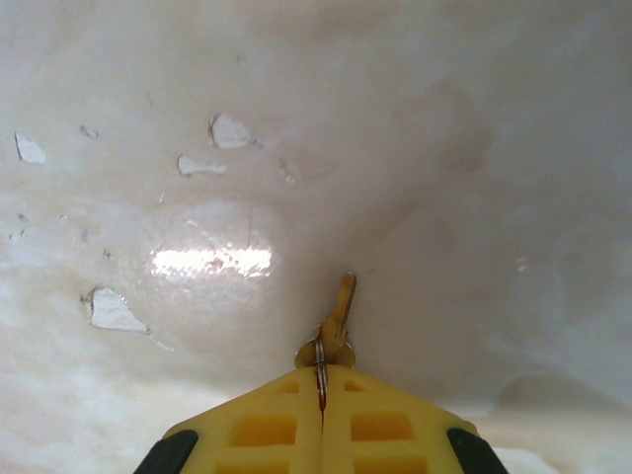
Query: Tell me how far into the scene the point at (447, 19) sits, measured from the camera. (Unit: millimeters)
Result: 65 mm
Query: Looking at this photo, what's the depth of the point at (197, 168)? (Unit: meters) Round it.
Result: 0.08 m
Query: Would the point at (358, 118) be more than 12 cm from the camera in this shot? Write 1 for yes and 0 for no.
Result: 0
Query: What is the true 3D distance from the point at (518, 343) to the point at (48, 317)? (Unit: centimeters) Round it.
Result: 12 cm
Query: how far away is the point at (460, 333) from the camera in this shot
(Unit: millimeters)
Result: 86 mm
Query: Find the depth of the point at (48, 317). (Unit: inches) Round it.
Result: 4 in
